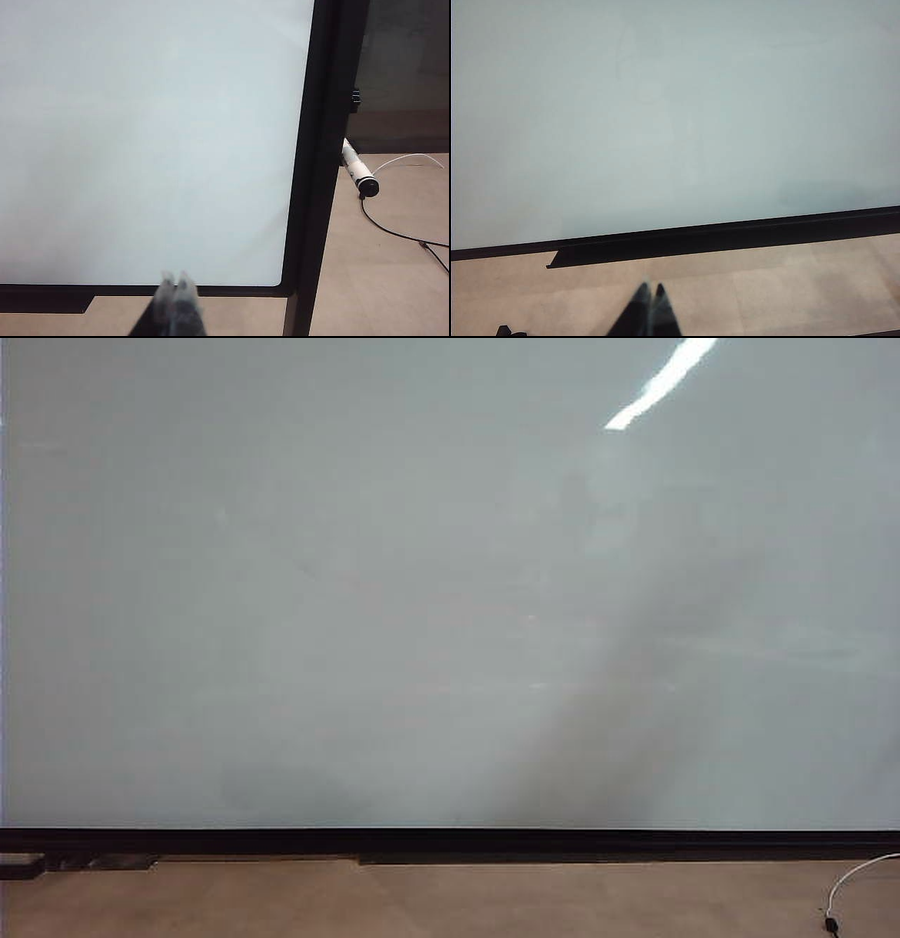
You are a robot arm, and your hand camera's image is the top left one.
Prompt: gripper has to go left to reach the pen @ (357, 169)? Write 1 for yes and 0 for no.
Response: 0

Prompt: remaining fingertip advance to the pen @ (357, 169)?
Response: 18.3 centimeters.

